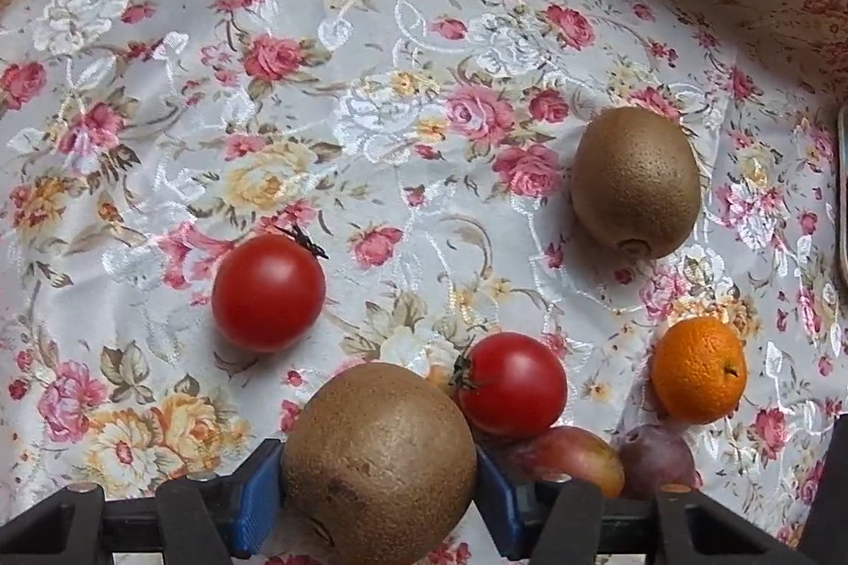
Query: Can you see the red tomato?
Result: yes
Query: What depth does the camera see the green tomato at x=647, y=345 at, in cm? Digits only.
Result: no green tomato in view
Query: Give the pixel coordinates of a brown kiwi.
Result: x=379, y=463
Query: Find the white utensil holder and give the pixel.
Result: not in view
